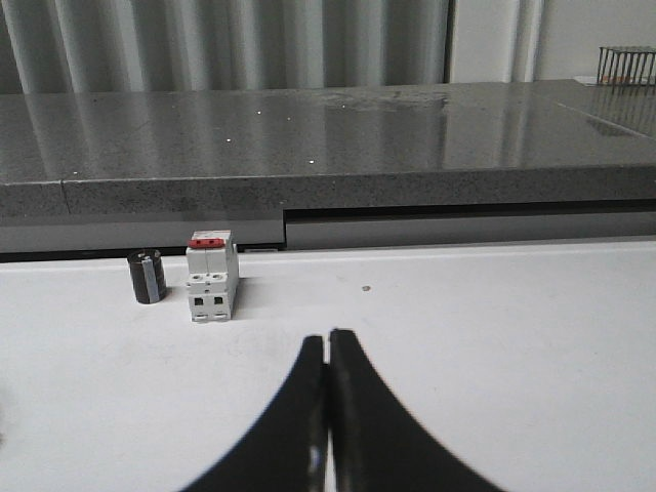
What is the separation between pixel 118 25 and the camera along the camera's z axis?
1023mm

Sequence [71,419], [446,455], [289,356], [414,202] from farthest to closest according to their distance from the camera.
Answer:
[414,202], [289,356], [71,419], [446,455]

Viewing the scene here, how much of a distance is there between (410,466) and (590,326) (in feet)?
1.44

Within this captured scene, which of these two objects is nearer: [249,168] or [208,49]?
[249,168]

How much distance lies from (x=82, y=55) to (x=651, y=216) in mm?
1047

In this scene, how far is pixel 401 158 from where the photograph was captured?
0.58 m

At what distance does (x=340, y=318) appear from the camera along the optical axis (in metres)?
0.46

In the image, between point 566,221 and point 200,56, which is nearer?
point 566,221

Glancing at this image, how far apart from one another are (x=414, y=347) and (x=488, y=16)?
86.3cm

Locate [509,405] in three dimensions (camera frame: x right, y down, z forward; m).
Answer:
(0.130, 0.120, 0.358)

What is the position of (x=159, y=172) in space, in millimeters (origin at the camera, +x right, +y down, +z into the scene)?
(-180, -67, 551)

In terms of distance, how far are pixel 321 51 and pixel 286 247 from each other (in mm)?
591

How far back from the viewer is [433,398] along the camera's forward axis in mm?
366

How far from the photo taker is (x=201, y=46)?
1.04 m

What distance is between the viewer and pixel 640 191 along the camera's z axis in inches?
21.83

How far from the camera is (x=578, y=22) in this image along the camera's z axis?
106.5 cm

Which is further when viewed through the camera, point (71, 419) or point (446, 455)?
point (71, 419)

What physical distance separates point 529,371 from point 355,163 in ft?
0.94

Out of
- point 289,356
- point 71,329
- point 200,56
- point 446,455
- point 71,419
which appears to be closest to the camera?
point 446,455

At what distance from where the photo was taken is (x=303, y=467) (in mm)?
65

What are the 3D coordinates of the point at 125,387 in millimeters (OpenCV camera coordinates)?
(-150, 116, 383)

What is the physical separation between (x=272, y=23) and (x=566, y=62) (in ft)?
2.08

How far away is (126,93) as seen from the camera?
3.357ft
